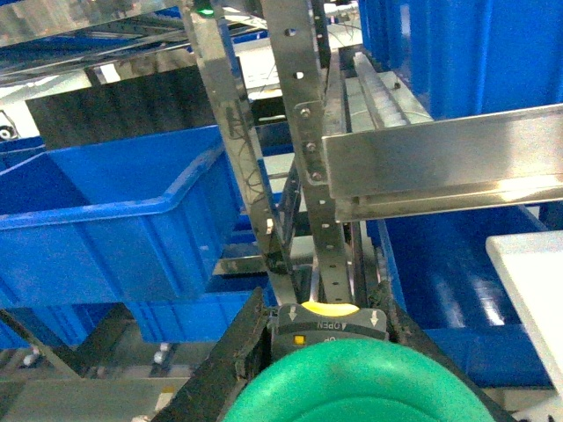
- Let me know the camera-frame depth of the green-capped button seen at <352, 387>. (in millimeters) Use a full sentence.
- Relative to the camera, the green-capped button seen at <352, 387> sits at a depth of 65 mm.
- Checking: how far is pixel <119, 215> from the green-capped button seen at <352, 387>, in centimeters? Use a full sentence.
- Taking depth into account, pixel <119, 215> and the green-capped button seen at <352, 387> are 42 cm apart.
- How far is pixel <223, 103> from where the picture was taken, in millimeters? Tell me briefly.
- Pixel <223, 103> lies at roughly 432 mm from the camera.
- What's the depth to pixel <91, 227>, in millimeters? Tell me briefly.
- The distance between the lens and pixel <91, 227> is 448 mm.
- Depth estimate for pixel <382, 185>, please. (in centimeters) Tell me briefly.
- The range from the camera to pixel <382, 185> is 36 cm.
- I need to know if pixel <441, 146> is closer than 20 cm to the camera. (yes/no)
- No.
